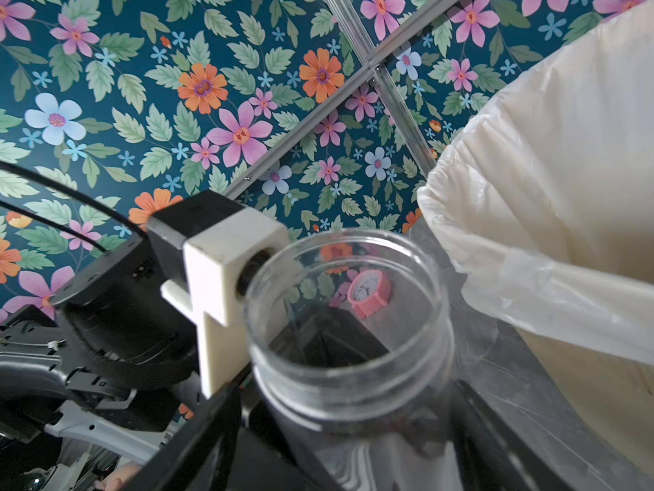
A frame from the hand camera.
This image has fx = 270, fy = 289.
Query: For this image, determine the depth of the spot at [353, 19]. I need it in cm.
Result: About 62.9 cm.
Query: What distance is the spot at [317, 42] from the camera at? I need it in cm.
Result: About 64.8 cm.
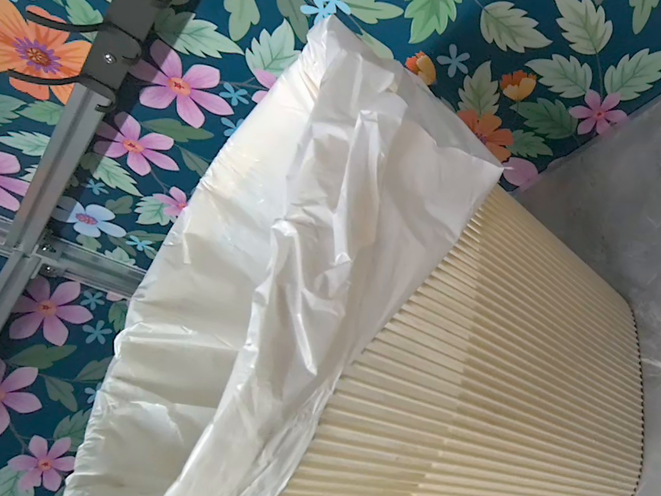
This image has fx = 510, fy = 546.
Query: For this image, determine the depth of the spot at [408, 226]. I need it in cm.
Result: About 23.0 cm.
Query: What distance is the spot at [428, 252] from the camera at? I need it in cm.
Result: About 23.5 cm.
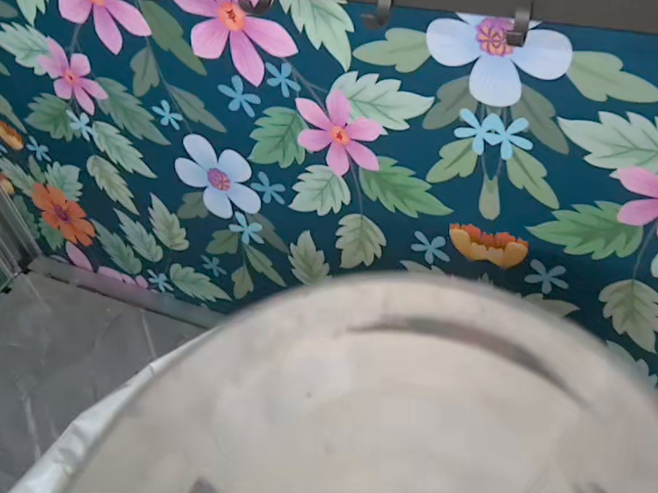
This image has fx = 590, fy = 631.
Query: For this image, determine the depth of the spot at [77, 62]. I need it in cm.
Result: About 51.3 cm.
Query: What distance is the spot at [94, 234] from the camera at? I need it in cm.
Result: About 70.2 cm.
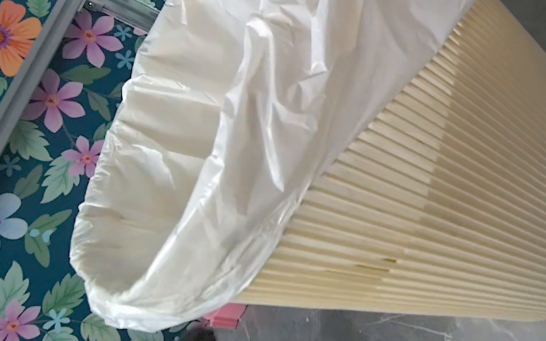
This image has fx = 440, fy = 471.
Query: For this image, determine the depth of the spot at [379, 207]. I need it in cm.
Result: About 19.3 cm.
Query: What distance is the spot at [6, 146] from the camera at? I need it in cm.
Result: About 80.2 cm.
